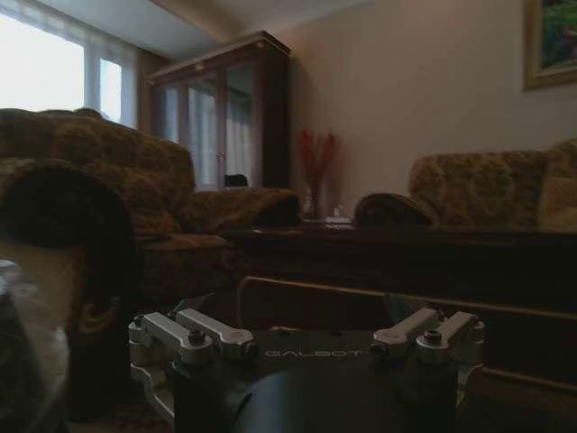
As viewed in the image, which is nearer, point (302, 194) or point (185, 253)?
point (185, 253)

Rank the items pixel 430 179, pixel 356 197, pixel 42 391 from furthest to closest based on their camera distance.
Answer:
pixel 356 197
pixel 430 179
pixel 42 391

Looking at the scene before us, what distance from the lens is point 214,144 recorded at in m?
3.238

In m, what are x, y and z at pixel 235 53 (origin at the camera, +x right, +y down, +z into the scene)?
(-0.423, -1.420, 3.022)

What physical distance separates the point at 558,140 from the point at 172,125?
319.0 centimetres

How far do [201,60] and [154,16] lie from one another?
51.9cm

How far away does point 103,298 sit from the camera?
0.929 meters

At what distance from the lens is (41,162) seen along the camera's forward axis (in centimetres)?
78.2

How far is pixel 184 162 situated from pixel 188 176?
0.078 metres

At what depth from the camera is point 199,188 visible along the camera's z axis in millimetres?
3322

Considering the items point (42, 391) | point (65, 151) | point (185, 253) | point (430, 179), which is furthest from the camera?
point (430, 179)

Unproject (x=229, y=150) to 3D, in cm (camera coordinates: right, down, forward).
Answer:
(-49.1, -60.7, 312.8)

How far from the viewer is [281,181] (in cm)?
309.8

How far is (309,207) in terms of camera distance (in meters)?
2.888

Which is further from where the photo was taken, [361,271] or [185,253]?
[185,253]

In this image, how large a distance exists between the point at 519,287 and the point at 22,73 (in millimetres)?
3754

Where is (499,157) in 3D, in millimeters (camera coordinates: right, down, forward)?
(1271, -363, 2073)

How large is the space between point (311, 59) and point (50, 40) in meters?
2.320

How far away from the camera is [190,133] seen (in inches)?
134.58

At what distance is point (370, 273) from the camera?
58.6 centimetres

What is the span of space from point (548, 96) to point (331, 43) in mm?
1663

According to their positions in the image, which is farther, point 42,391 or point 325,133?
point 325,133

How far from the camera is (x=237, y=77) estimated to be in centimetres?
305.5
